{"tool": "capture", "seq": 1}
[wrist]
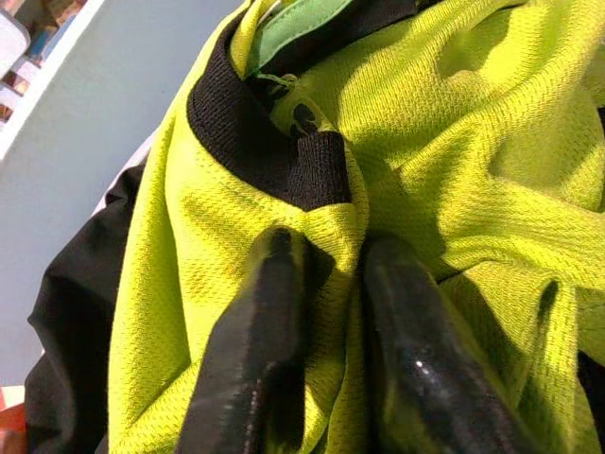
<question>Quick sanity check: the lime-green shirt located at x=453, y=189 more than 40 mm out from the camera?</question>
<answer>yep</answer>
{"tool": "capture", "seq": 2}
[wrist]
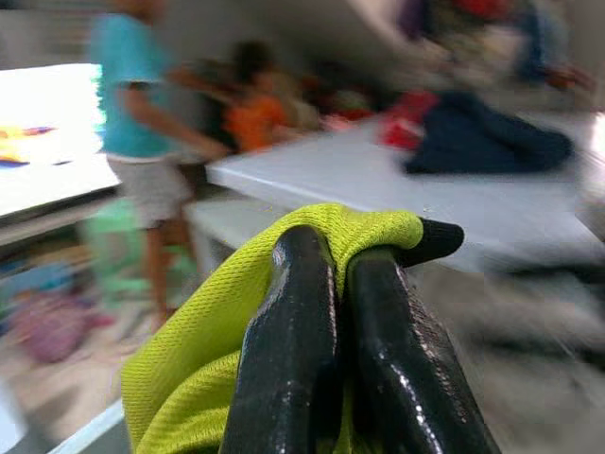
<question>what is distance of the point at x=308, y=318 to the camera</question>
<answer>Depth: 60 mm.</answer>
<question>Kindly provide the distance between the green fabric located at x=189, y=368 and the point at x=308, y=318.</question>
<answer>Roughly 58 mm.</answer>
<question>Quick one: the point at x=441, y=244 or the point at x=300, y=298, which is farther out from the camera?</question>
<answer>That's the point at x=441, y=244.</answer>
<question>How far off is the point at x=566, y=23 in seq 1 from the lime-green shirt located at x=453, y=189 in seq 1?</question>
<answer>It's about 49 mm.</answer>
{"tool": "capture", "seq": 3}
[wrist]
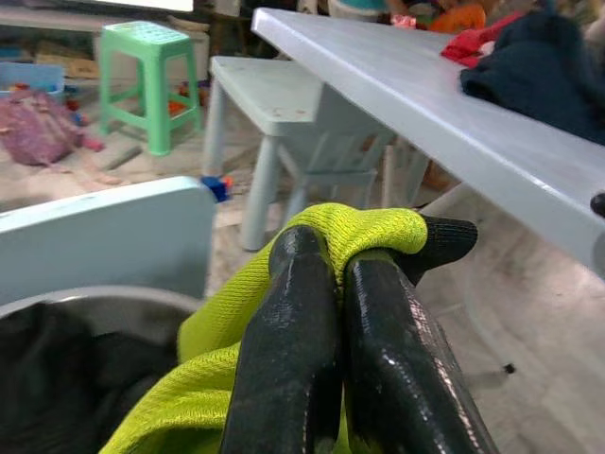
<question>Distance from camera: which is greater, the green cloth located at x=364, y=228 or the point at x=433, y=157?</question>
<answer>I think the point at x=433, y=157.</answer>
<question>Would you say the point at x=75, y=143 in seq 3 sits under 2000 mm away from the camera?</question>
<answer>yep</answer>
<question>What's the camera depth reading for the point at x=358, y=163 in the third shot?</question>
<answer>1175 mm from the camera.</answer>
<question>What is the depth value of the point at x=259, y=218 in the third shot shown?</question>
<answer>Somewhere near 1154 mm.</answer>
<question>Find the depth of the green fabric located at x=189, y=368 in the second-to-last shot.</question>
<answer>About 102 mm.</answer>
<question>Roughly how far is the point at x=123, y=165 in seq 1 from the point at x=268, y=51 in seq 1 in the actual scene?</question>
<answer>About 196 mm, straight-line.</answer>
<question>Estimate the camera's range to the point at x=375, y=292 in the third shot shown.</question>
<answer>66 mm, roughly.</answer>
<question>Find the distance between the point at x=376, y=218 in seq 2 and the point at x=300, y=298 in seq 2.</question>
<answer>Approximately 31 mm.</answer>
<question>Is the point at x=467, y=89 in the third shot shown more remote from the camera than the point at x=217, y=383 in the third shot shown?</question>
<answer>yep</answer>
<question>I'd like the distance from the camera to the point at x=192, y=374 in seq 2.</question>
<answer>Its depth is about 100 mm.</answer>
